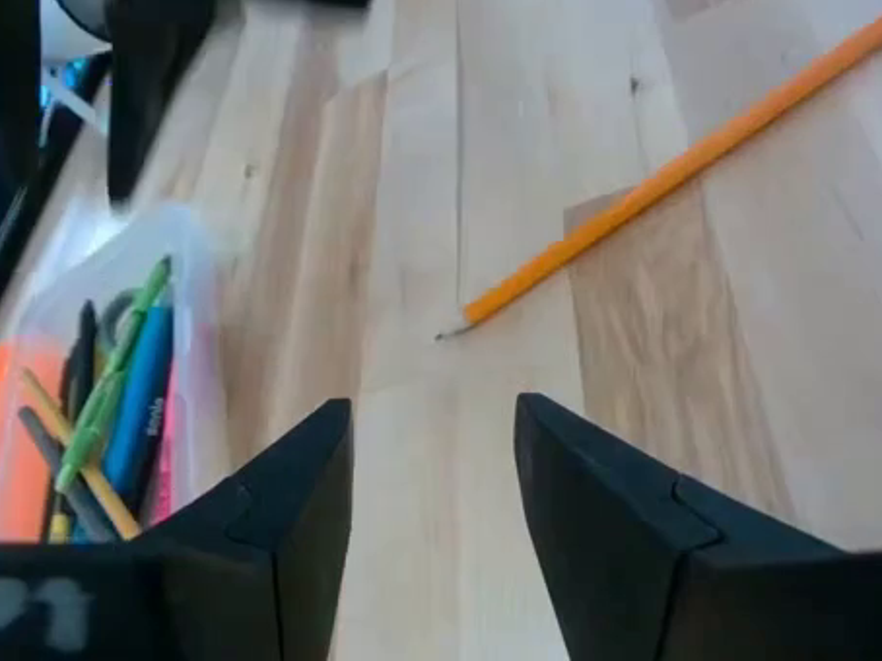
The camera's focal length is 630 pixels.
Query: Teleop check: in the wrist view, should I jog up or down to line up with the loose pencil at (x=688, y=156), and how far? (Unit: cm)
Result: 3.5 cm up
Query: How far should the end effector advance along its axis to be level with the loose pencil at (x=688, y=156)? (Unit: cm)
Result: 11.8 cm
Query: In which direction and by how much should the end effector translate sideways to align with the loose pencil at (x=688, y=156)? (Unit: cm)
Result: 9.2 cm to the right
